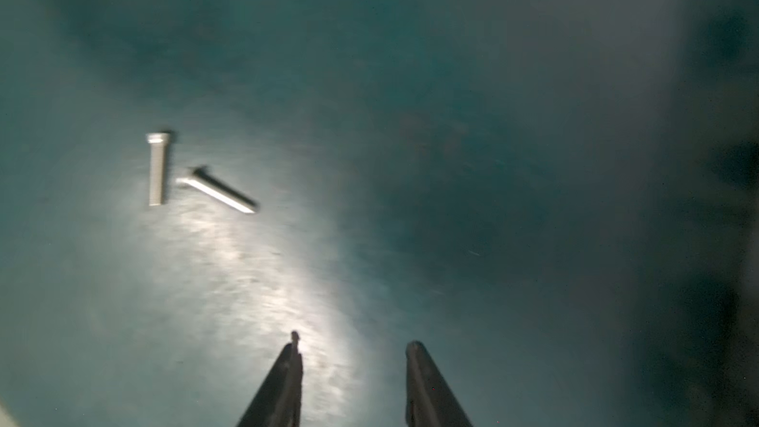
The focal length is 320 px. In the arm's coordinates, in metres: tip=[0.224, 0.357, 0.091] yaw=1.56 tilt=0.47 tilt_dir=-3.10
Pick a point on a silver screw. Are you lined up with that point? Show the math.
Silver screw: at (159, 139)
Spot straight below the gripper: (349, 280)
Gap right in the picture ≈ -0.099 m
Gap up in the picture ≈ 0.069 m
Picture right, in the arm's axes = (cos(yaw), sin(yaw)) = (cos(1.56), sin(1.56)) = (0.011, 1.000)
Picture up, in the arm's axes = (-sin(yaw), cos(yaw)) = (-1.000, 0.011)
Move = gap right × picture right + gap up × picture up = -0.099 × (0.011, 1.000) + 0.069 × (-1.000, 0.011) = (-0.070, -0.098) m
New position = tip + move = (0.224, 0.357) + (-0.070, -0.098) = (0.154, 0.259) m
Distance to move = √((-0.070)² + (-0.098)²) = 0.120 m
Lined up (within 0.02 m)? 0.120 ≥ 0.02, so no
